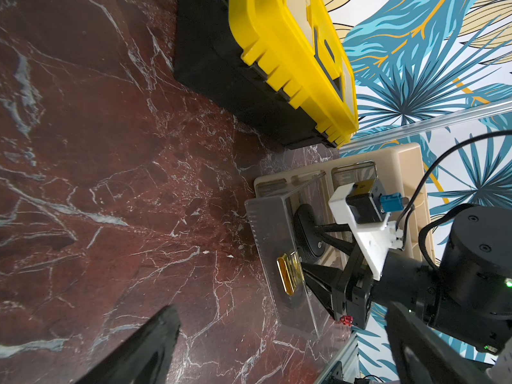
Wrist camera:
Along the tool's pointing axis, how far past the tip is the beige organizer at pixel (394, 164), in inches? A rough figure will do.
Approx. 7 in.

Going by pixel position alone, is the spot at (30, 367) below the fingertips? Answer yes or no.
Yes.

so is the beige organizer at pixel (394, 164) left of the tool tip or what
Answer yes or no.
No

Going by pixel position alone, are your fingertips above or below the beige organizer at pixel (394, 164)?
Below.

